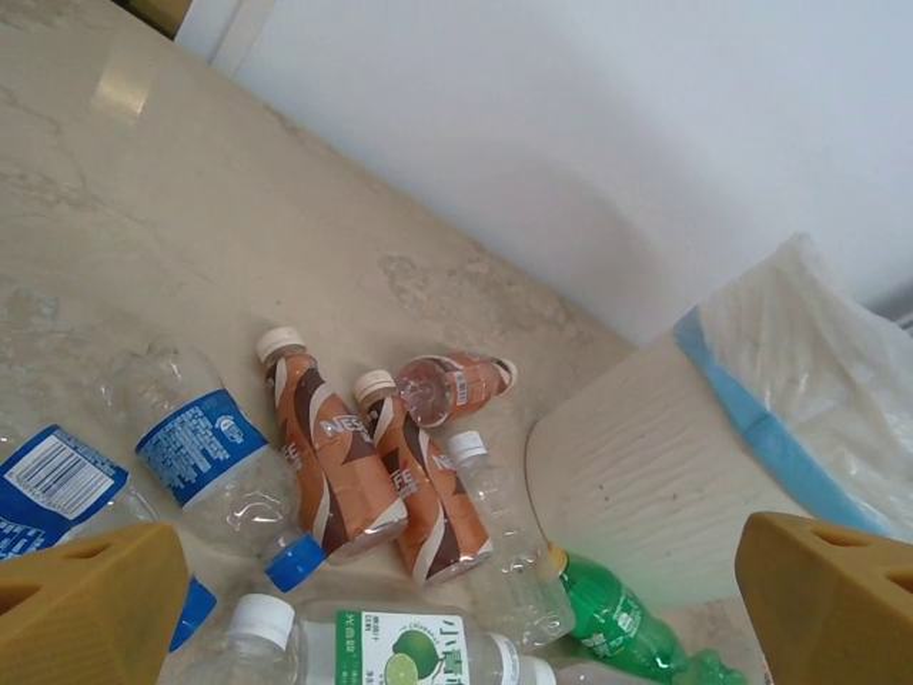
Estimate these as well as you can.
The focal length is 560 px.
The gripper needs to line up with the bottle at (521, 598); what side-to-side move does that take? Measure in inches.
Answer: right 1.9
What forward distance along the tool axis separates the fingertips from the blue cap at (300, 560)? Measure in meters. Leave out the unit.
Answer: 0.149
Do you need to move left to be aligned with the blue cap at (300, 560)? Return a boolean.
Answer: True
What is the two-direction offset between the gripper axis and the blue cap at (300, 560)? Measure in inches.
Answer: left 3.3 / down 6.6
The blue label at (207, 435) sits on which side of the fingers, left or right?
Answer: left
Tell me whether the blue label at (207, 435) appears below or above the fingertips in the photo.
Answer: Above
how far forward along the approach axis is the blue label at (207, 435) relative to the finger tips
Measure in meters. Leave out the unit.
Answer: 0.170
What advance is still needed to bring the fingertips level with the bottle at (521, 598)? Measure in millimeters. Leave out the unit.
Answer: 200
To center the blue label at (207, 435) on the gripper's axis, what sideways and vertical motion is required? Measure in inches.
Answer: left 5.1 / down 4.0
